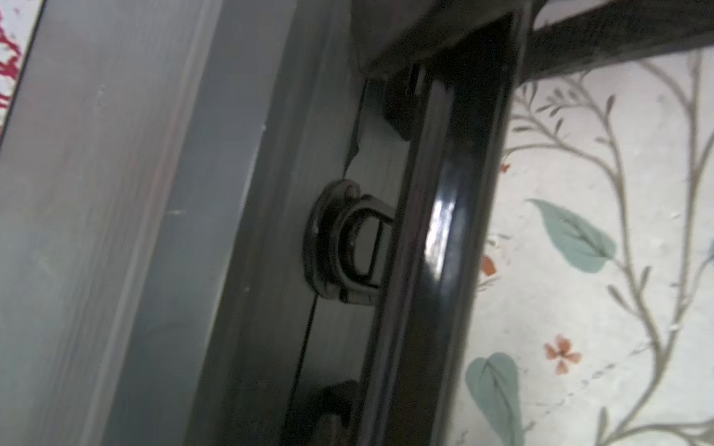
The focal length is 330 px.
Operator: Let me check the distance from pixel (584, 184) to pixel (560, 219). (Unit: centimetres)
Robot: Roughly 1.3 centimetres
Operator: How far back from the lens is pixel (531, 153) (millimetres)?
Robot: Roughly 115 millimetres
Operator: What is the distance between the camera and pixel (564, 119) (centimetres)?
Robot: Roughly 11.1 centimetres
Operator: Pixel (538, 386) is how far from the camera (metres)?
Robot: Roughly 0.099 metres
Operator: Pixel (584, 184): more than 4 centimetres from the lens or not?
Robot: Yes
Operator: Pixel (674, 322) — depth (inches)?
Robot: Roughly 3.3 inches
